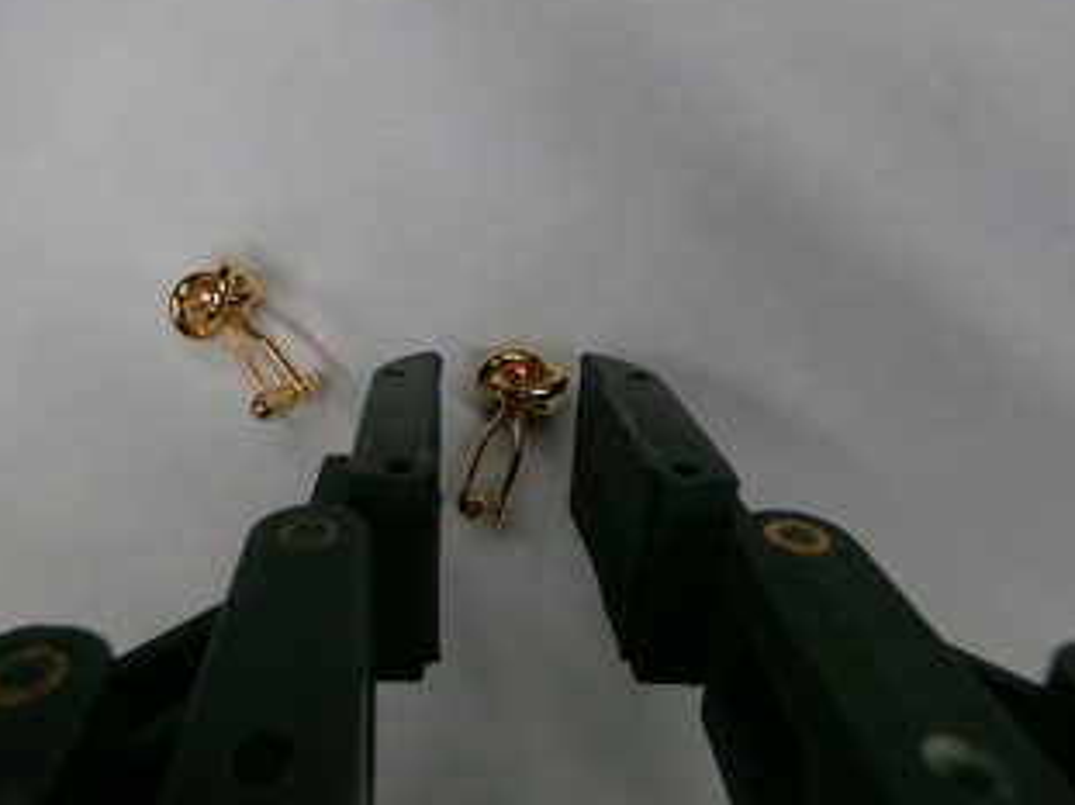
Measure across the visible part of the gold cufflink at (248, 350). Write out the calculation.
True size ≈ 2.4 cm
Opposite edges: (198, 273), (288, 412)
Size in the image = √((288 - 198)² + (412 - 273)²) = 166 px
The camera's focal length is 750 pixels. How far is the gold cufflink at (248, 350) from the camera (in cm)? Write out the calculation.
Depth = focal length · true size / size in the image = 750 · 2.4 / 166 = 10.8 cm
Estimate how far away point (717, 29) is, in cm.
11.0
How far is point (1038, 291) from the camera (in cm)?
11.0
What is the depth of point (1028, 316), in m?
0.11
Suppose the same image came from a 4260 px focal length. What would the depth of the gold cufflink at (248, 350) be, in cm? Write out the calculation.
Depth = focal length · true size / size in the image = 4260 · 2.4 / 166 = 61.6 cm
